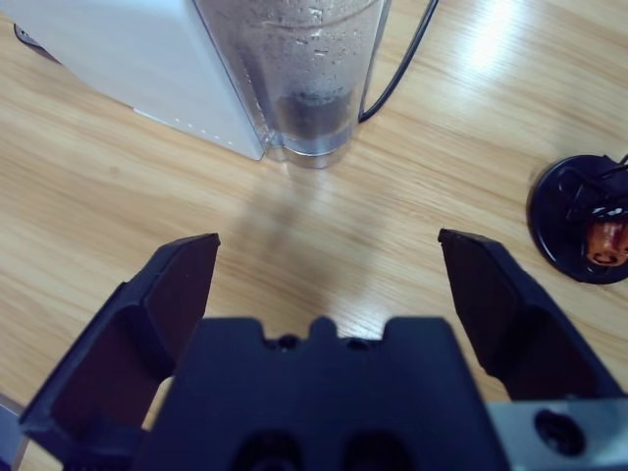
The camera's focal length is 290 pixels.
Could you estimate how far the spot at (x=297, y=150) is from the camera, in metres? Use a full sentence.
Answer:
From the viewpoint of this photo, the spot at (x=297, y=150) is 0.230 m away.
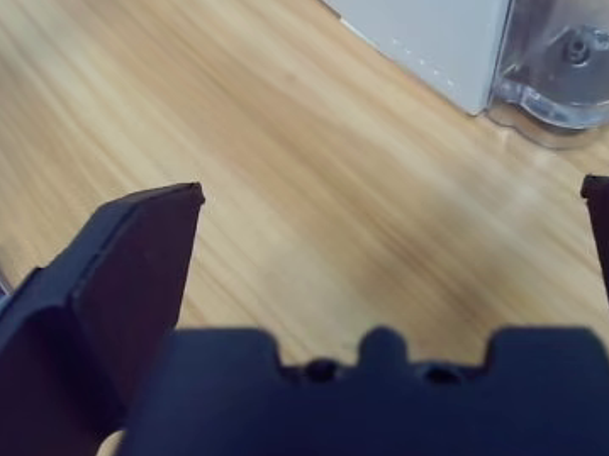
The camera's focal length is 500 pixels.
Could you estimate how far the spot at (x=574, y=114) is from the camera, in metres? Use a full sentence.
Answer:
From the viewpoint of this photo, the spot at (x=574, y=114) is 0.256 m away.
